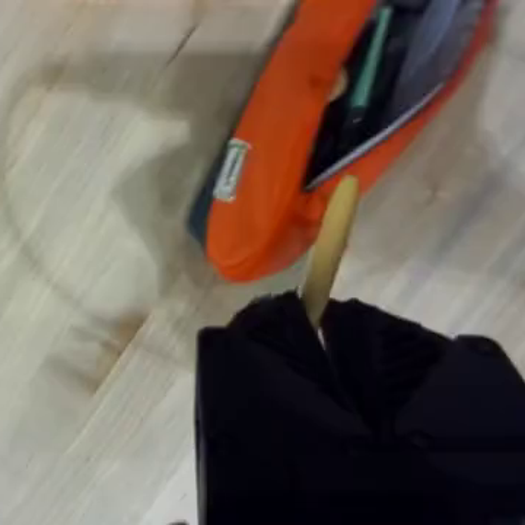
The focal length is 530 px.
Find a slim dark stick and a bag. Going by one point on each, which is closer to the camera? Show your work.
Slim dark stick: pixel (366, 76), depth ~ 34.0 cm
Bag: pixel (263, 161), depth ~ 30.6 cm
Compare the depths: 30.6 < 34.0
Answer: bag
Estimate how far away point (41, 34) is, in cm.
36.0
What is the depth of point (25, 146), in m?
0.374
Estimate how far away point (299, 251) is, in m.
0.334
